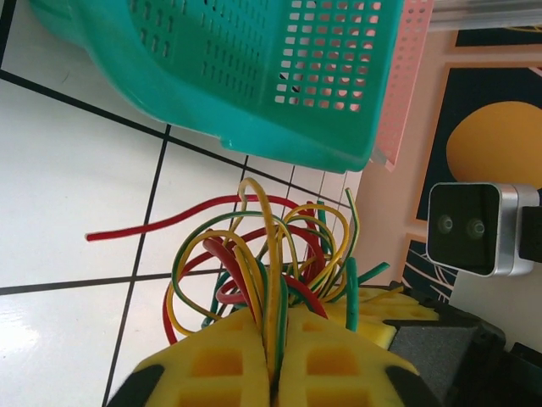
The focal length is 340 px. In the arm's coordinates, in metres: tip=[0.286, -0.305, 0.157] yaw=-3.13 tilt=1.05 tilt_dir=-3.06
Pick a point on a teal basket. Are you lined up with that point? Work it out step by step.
Teal basket: pixel (281, 78)
Where the gripper would land, going straight down: (14, 219)
Gap right in the picture: about 0.224 m
Gap up in the picture: about 0.056 m
Picture right, in the arm's axes = (cos(yaw), sin(yaw)) = (cos(-3.13), sin(-3.13)) = (-1.000, -0.012)
Picture up, in the arm's axes = (-sin(yaw), cos(yaw)) = (0.012, -1.000)
Move = gap right * picture right + gap up * picture up = 0.224 * (-1.000, -0.012) + 0.056 * (0.012, -1.000) = (-0.223, -0.059) m
Goal = tip + move = (0.286, -0.305) + (-0.223, -0.059) = (0.063, -0.364) m
Distance to move = sqrt((-0.223)^2 + (-0.059)^2) = 0.231 m
Lined up (within 0.02 m)? 0.231 >= 0.02, so no
